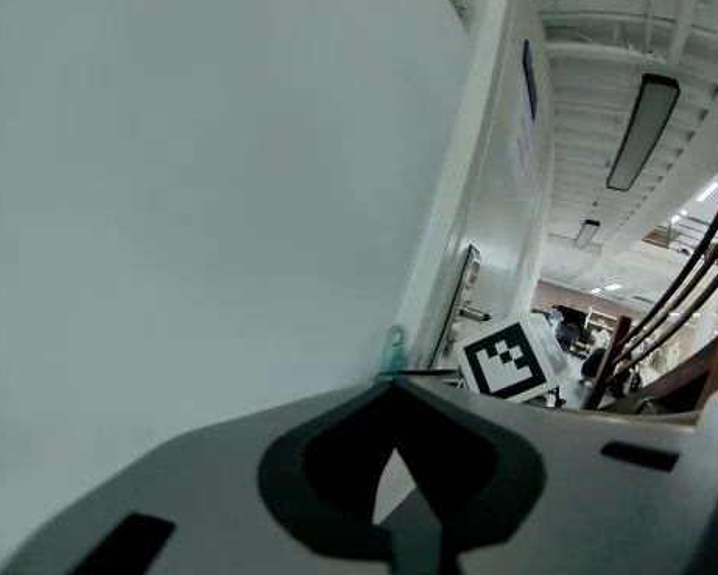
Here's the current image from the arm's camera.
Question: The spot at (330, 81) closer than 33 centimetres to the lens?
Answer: Yes.

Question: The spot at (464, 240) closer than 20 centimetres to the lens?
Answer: No.

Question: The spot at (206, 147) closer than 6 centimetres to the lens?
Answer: No.

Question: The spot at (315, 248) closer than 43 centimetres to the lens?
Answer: Yes.

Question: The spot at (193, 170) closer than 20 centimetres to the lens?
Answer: Yes.

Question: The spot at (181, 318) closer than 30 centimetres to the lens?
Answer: Yes.

